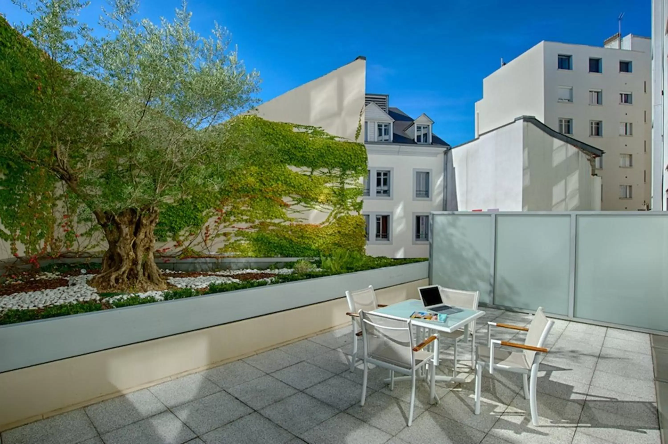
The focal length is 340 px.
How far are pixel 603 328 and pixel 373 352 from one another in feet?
15.8

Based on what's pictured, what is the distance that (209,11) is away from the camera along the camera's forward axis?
5.39 meters

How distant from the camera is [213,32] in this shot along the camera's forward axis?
499 cm

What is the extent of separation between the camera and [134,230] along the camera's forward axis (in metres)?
5.28

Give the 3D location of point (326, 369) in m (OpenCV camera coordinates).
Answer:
(-0.09, 1.72, 3.99)

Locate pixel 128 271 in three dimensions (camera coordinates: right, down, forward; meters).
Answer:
(-3.07, 0.74, 5.14)

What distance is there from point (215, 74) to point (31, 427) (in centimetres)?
425

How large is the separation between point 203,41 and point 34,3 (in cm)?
182

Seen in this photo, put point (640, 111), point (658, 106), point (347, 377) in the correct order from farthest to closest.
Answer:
point (640, 111), point (658, 106), point (347, 377)

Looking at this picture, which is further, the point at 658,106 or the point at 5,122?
the point at 658,106

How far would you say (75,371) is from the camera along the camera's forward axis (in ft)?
10.3

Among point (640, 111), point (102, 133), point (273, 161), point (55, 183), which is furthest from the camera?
point (640, 111)

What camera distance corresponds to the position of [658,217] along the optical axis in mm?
5379

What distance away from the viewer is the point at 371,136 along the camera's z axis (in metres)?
17.8

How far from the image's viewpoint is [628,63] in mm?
22656

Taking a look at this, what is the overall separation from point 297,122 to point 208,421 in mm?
7949

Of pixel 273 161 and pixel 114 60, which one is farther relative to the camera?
pixel 273 161

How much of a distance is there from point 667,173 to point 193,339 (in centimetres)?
1079

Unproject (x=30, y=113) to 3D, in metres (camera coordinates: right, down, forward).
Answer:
(-3.36, -1.21, 3.82)

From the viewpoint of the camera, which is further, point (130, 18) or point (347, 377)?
point (130, 18)

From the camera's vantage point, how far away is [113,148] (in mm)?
4918

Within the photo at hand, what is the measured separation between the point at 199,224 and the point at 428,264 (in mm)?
5288

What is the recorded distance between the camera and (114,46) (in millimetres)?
4254
